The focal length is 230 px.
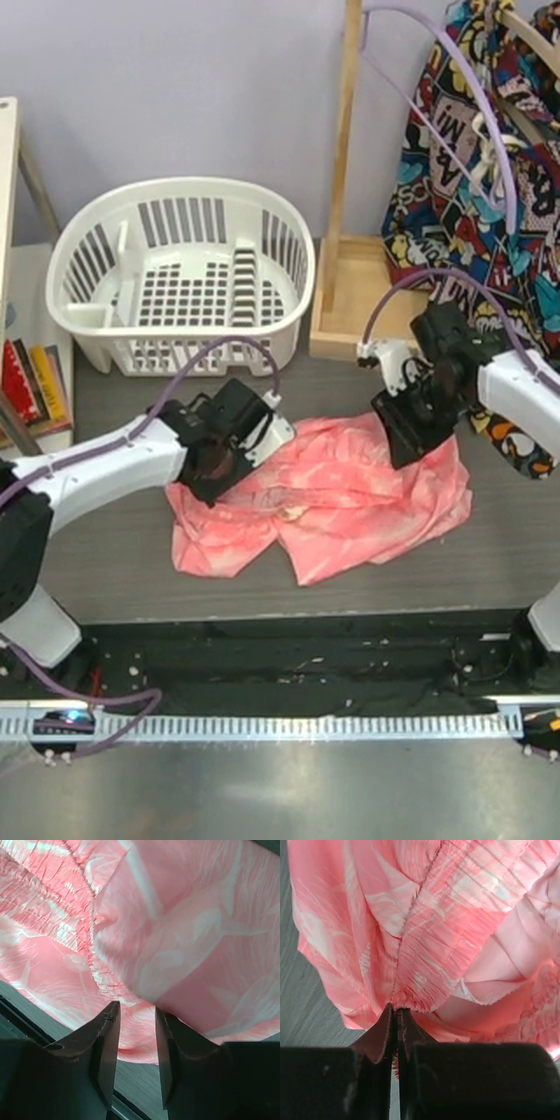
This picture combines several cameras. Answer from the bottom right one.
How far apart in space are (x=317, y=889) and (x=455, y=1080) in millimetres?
125

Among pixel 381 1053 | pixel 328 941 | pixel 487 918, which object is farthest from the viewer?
pixel 328 941

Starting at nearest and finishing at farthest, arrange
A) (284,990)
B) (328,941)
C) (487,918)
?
(487,918) → (328,941) → (284,990)

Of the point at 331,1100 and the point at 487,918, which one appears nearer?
the point at 331,1100

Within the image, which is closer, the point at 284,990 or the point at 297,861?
the point at 297,861

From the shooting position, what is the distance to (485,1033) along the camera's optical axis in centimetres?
16.4

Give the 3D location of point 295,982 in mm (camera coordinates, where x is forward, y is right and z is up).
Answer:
(200, -114, -2)

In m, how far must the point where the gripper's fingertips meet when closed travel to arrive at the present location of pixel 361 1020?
0.038

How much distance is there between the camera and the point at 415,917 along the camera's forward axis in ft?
0.372

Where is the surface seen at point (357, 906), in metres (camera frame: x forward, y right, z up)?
(0.121, -0.034, 0.039)

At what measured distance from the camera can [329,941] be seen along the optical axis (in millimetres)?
137

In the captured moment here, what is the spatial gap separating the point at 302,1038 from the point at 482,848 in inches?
9.80

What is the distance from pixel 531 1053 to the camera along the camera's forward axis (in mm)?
36

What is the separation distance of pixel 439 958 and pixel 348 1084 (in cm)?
9.4

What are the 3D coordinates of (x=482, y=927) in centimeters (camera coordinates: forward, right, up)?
(11.0, 2.9, 2.5)

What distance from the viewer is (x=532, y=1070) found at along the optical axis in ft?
0.110

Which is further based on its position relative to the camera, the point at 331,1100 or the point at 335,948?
the point at 335,948

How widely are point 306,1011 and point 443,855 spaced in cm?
19.3

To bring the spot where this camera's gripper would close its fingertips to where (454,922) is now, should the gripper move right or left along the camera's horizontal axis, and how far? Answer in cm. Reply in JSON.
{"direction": "right", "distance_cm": 3.1}

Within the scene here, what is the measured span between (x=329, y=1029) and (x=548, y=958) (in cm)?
20.2

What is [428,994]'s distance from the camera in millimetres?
131

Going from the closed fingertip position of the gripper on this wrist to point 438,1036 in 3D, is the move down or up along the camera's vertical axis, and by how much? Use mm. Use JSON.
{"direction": "down", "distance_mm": 21}

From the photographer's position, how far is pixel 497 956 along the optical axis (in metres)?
0.140

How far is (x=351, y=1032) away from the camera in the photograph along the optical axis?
0.740 feet

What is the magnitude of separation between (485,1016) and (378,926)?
0.307 feet

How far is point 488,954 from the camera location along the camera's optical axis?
139 mm

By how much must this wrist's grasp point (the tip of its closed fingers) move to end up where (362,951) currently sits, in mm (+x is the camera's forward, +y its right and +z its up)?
(-19, -18, 35)
